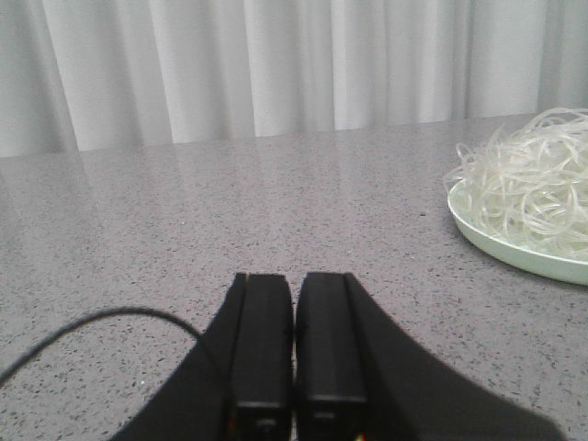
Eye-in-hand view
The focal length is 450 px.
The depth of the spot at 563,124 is 0.31 metres.
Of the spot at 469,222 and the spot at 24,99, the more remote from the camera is the spot at 24,99.
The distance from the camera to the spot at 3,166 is 0.68 metres.
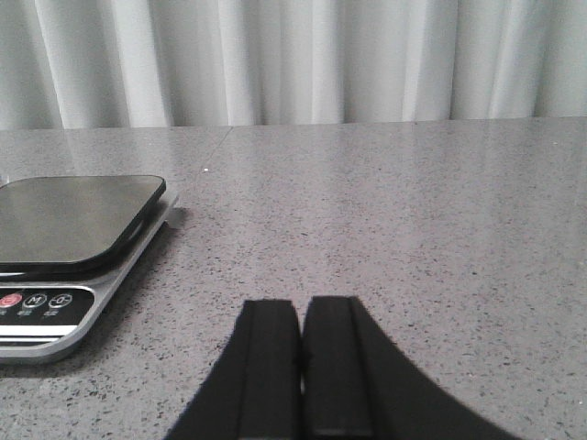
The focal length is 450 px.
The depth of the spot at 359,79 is 0.69 metres.
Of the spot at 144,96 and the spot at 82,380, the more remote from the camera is the spot at 144,96.
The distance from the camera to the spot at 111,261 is 0.29 metres.
